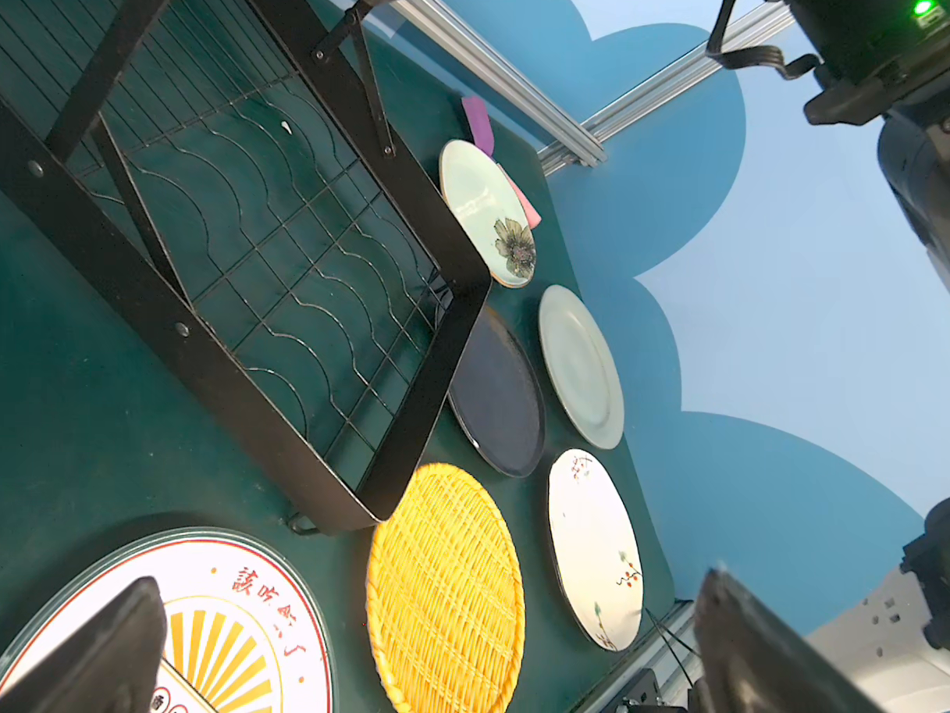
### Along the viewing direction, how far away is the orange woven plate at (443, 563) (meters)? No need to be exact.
0.42 meters.

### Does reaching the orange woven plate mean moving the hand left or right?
Right.

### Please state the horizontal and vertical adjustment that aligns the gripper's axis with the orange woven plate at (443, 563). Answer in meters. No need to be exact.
Right: 0.01 meters / down: 0.28 meters.

